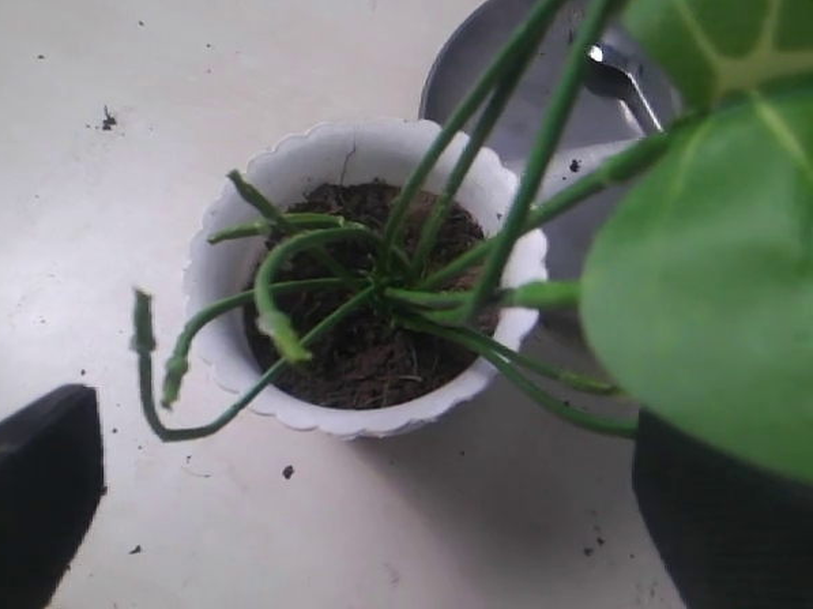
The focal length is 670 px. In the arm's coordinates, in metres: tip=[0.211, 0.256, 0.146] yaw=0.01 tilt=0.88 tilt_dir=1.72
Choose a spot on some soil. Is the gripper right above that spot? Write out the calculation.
Soil: pixel (369, 364)
Going straight down, the gripper lands at: (432, 545)
Error right in the picture ≈ -0.018 m
Error up in the picture ≈ 0.056 m
Picture right, in the arm's axes = (cos(yaw), sin(yaw)) = (cos(0.01), sin(0.01)) = (1.000, 0.010)
Picture up, in the arm's axes = (-sin(yaw), cos(yaw)) = (-0.010, 1.000)
Move = error right * picture right + error up * picture up = -0.018 * (1.000, 0.010) + 0.056 * (-0.010, 1.000) = (-0.019, 0.056) m
Target = tip + move = (0.211, 0.256) + (-0.019, 0.056) = (0.192, 0.312) m
Distance to move = sqrt((-0.019)^2 + 0.056^2) = 0.059 m
Lined up (within 0.02 m)? 0.059 >= 0.02, so no
